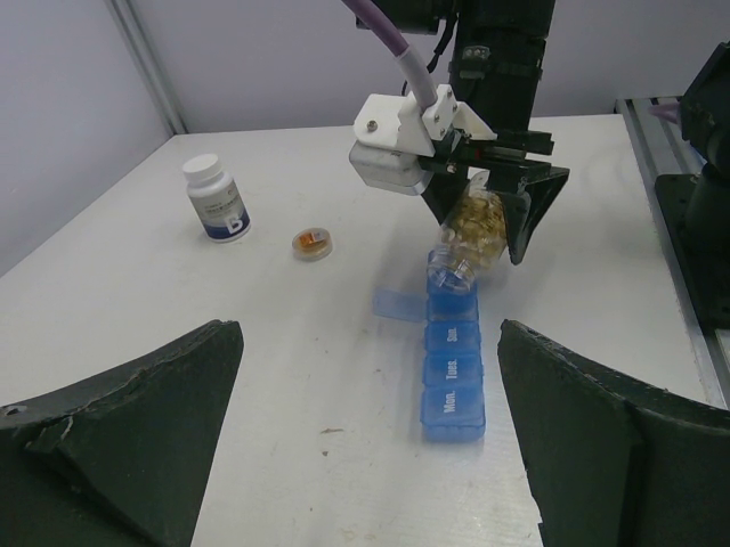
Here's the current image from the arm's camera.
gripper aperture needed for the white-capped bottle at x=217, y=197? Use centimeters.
About 4.9 centimeters across.

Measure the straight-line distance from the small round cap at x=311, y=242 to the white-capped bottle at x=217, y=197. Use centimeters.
That's roughly 11.2 centimeters.

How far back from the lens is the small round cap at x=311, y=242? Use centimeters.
I'd say 44.9 centimeters.

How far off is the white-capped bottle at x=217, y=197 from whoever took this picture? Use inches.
18.3 inches, roughly.

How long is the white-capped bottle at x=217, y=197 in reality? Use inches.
Somewhere around 3.6 inches.

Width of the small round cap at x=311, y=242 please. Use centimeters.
Just about 3.8 centimeters.

